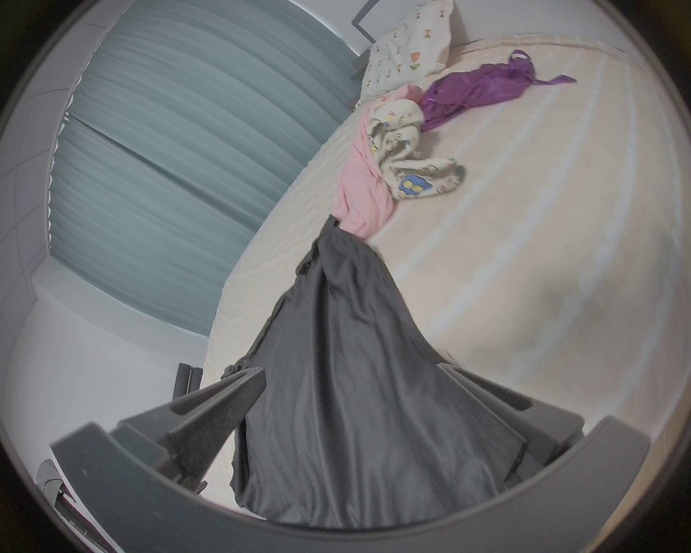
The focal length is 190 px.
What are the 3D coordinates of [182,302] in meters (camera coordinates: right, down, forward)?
(-1.853, 0.289, 1.701)

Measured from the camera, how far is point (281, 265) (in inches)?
20.38

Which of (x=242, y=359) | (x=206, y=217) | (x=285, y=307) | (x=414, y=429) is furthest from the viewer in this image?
(x=206, y=217)

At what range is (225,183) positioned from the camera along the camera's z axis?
1215mm

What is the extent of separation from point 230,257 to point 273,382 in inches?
65.48

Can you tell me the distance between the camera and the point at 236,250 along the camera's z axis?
1585 mm

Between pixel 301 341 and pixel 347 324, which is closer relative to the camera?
pixel 347 324

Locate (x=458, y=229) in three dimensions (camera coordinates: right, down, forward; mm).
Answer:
(126, -52, 184)

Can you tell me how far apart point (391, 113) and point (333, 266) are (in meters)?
0.251

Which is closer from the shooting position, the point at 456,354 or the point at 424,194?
the point at 456,354

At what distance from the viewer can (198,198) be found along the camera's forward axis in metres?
1.199

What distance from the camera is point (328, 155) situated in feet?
2.481

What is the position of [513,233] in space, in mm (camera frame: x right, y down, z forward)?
(160, -41, 137)

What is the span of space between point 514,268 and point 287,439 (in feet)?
1.157

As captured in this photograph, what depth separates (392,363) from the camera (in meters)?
0.168

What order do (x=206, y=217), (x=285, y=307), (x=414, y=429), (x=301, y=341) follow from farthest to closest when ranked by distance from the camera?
(x=206, y=217) > (x=285, y=307) > (x=301, y=341) > (x=414, y=429)

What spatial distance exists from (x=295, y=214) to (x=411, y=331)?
0.622 metres

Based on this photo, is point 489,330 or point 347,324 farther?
point 347,324

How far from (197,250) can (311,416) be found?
1.870 m

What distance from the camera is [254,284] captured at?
0.661m

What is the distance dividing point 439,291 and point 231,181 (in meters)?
1.623

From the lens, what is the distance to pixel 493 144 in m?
0.180

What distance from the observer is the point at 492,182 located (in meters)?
0.168
